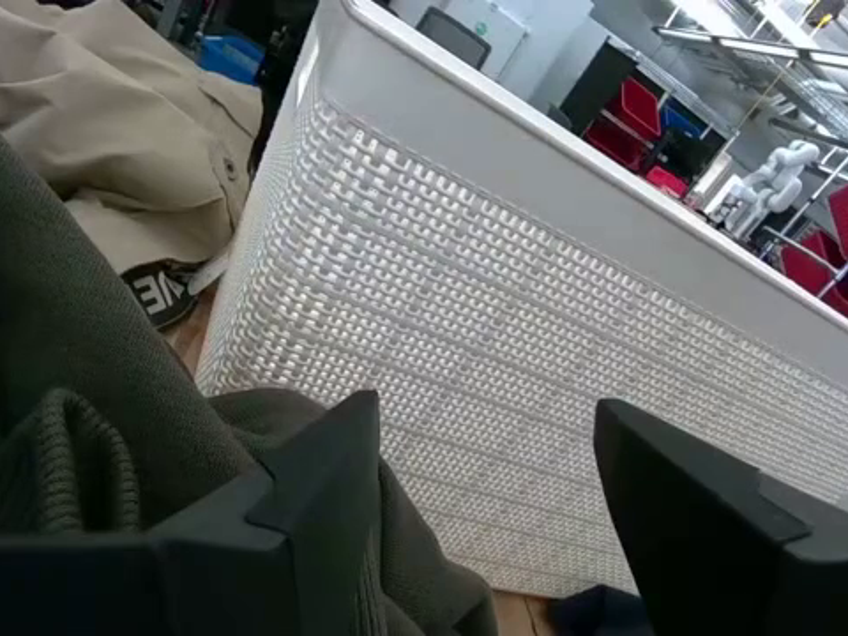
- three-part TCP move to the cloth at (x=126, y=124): Left 195mm, then up 47mm, then forward 260mm.
